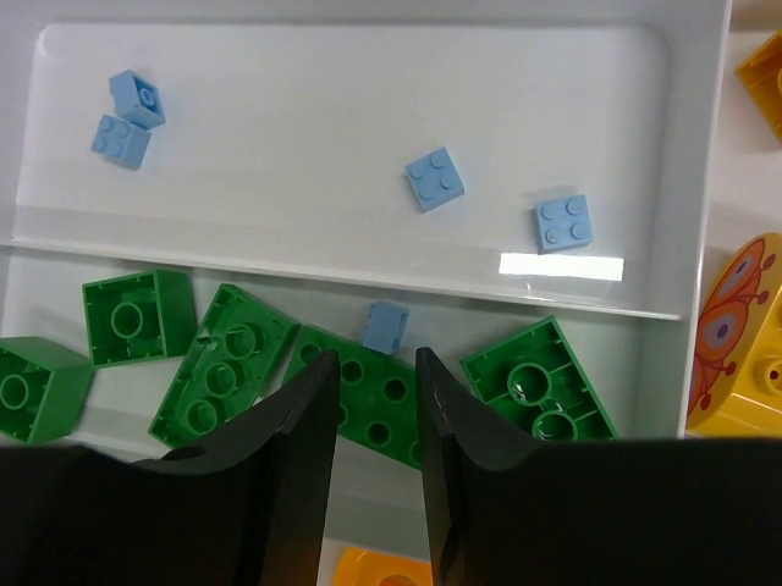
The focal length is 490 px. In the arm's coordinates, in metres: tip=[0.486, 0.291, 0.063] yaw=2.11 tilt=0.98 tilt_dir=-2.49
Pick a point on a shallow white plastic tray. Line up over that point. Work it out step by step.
Shallow white plastic tray: at (302, 106)
Going straight down, the gripper lands at: (386, 357)
Offset right in the image ≈ -0.034 m
Offset up in the image ≈ 0.096 m
Image right, in the arm's axes = (cos(yaw), sin(yaw)) = (cos(2.11), sin(2.11)) = (-0.513, 0.858)
Image up, in the arm's axes = (-sin(yaw), cos(yaw)) = (-0.858, -0.513)
Move = offset right · image right + offset up · image up = -0.034 · (-0.513, 0.858) + 0.096 · (-0.858, -0.513) = (-0.065, -0.078) m
Goal = tip + move = (0.486, 0.291) + (-0.065, -0.078) = (0.421, 0.213) m
Length of the move = √((-0.065)² + (-0.078)²) = 0.102 m
Lined up to begin with (within 0.02 m)? 0.102 ≥ 0.02, so no
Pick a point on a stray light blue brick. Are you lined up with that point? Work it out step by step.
Stray light blue brick: at (384, 332)
Going straight down, the gripper lands at: (386, 357)
Offset right in the image ≈ 0.000 m
Offset up in the image ≈ 0.008 m
Image right, in the arm's axes = (cos(yaw), sin(yaw)) = (cos(2.11), sin(2.11)) = (-0.513, 0.858)
Image up, in the arm's axes = (-sin(yaw), cos(yaw)) = (-0.858, -0.513)
Move = offset right · image right + offset up · image up = 0.000 · (-0.513, 0.858) + 0.008 · (-0.858, -0.513) = (-0.007, -0.004) m
Goal = tip + move = (0.486, 0.291) + (-0.007, -0.004) = (0.479, 0.287) m
Length of the move = √((-0.007)² + (-0.004)²) = 0.008 m
Lined up (within 0.02 m)? 0.008 < 0.02, so yes
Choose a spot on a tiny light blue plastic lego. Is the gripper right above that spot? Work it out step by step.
Tiny light blue plastic lego: at (433, 176)
Going straight down, the gripper lands at: (386, 357)
Offset right in the image ≈ 0.017 m
Offset up in the image ≈ 0.062 m
Image right, in the arm's axes = (cos(yaw), sin(yaw)) = (cos(2.11), sin(2.11)) = (-0.513, 0.858)
Image up, in the arm's axes = (-sin(yaw), cos(yaw)) = (-0.858, -0.513)
Move = offset right · image right + offset up · image up = 0.017 · (-0.513, 0.858) + 0.062 · (-0.858, -0.513) = (-0.062, -0.017) m
Goal = tip + move = (0.486, 0.291) + (-0.062, -0.017) = (0.424, 0.274) m
Length of the move = √((-0.062)² + (-0.017)²) = 0.064 m
Lined up (within 0.02 m)? 0.064 ≥ 0.02, so no
